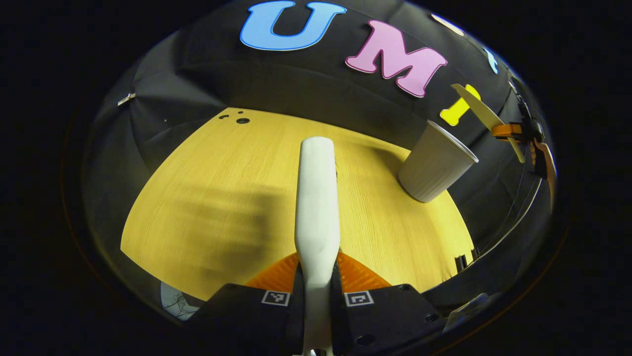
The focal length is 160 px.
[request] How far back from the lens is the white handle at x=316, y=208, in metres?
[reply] Its depth is about 0.120 m.
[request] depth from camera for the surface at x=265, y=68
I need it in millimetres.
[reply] I'd say 411 mm.
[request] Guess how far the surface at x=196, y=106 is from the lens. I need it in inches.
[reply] I'd estimate 18.4 in.
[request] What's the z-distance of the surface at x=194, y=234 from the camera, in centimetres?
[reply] Depth: 20.7 cm.
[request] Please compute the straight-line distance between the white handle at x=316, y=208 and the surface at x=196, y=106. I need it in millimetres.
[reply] ~738 mm
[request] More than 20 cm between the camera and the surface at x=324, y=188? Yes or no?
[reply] No
